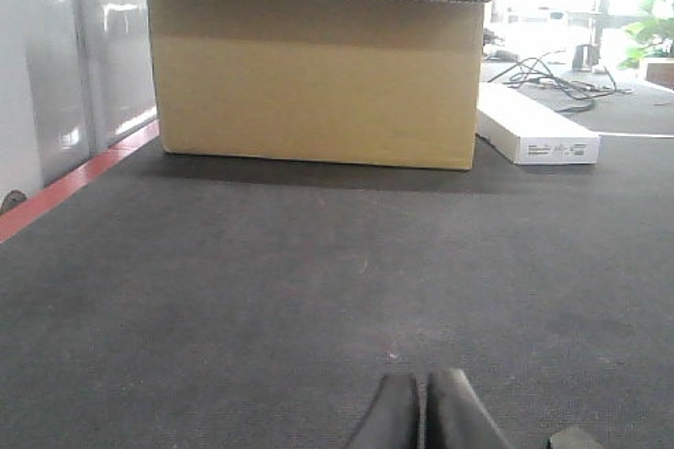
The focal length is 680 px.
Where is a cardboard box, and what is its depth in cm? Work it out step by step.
Location: (272, 67)
Opposite edges: (155, 62), (477, 81)
Size in the image = sqrt((477 - 155)^2 + (81 - 62)^2) = 323 px
Physical size ≈ 44.5 cm
Depth = focal length * physical size / size in the image = 680 * 44.5 / 323 = 93.7 cm
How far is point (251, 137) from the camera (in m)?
0.980
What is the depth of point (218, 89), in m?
0.953
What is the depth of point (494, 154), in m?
1.126
